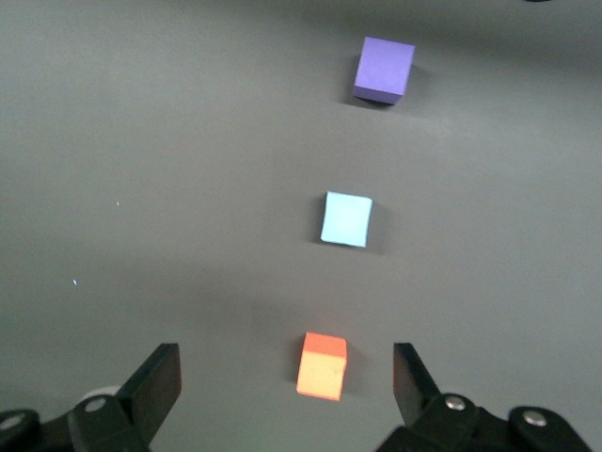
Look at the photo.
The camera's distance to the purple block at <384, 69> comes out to 45cm.
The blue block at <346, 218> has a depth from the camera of 48cm.
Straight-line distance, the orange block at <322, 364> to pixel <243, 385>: 16cm.
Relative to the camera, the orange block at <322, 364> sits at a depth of 51cm.
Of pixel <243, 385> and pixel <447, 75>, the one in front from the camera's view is pixel <447, 75>.
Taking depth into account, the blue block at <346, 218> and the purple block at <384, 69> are 19cm apart.
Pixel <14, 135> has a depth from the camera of 56cm.
